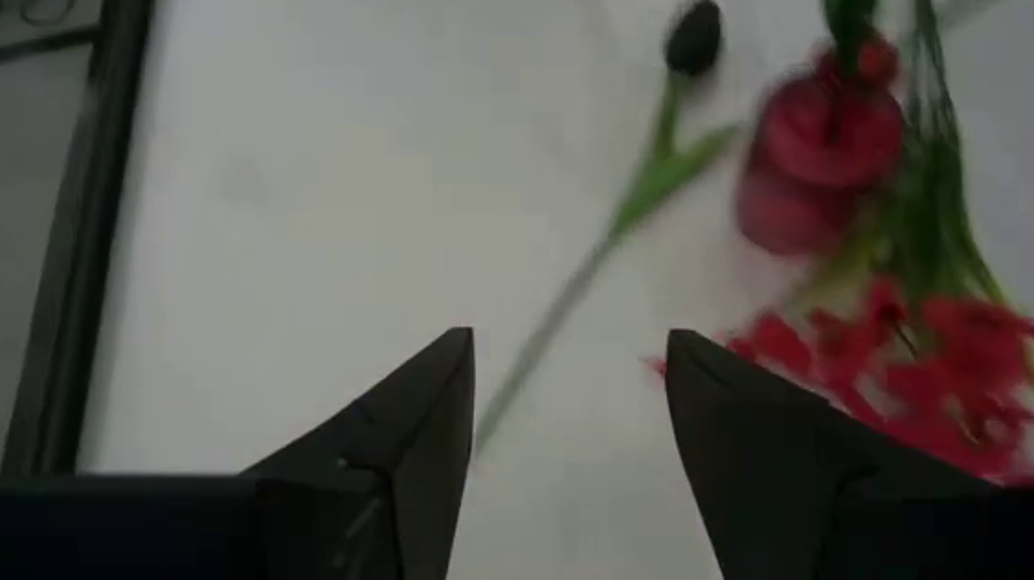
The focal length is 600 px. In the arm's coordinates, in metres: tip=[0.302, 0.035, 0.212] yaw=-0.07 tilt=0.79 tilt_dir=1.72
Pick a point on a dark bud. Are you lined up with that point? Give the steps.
Dark bud: at (695, 33)
Where the gripper would land if lowered straight down: (635, 459)
Error right in the image ≈ 0.053 m
Error up in the image ≈ 0.227 m
Image right, in the arm's axes = (cos(yaw), sin(yaw)) = (cos(-0.07), sin(-0.07)) = (0.998, -0.070)
Image up, in the arm's axes = (-sin(yaw), cos(yaw)) = (0.070, 0.998)
Move = error right · image right + error up · image up = 0.053 · (0.998, -0.070) + 0.227 · (0.070, 0.998) = (0.069, 0.223) m
Goal = tip + move = (0.302, 0.035) + (0.069, 0.223) = (0.371, 0.258) m
Length of the move = √(0.069² + 0.223²) = 0.233 m
Lined up (within 0.02 m)? 0.233 ≥ 0.02, so no
